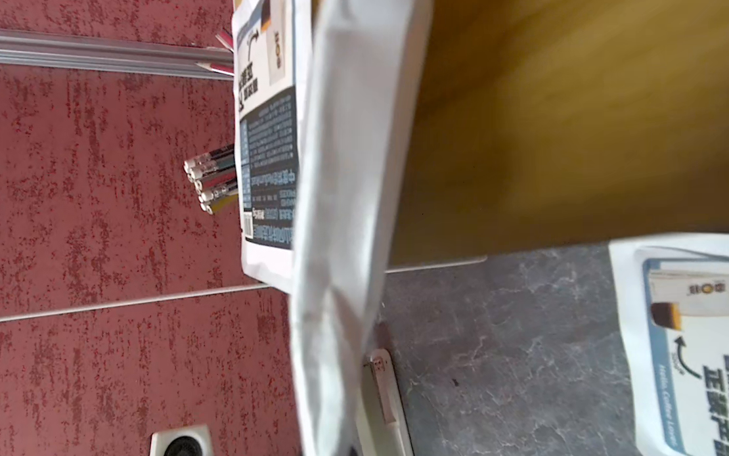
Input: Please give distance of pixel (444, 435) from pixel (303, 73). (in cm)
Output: Around 31.8 centimeters.
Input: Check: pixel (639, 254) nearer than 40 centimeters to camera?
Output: yes
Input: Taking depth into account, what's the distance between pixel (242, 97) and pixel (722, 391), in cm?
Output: That's roughly 22.9 centimeters.
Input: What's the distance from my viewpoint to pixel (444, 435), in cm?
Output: The depth is 37.2 centimeters.
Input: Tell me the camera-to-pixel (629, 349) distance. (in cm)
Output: Depth: 22.6 centimeters.
